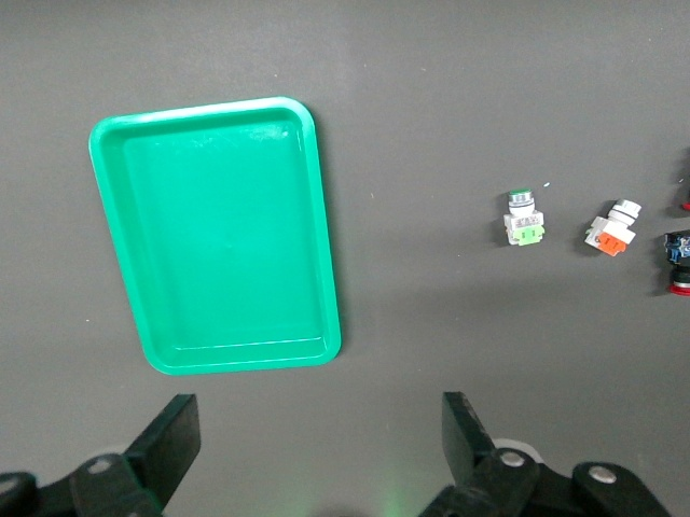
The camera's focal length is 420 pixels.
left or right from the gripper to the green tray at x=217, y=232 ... left
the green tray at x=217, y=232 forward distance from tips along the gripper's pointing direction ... 37.0 cm
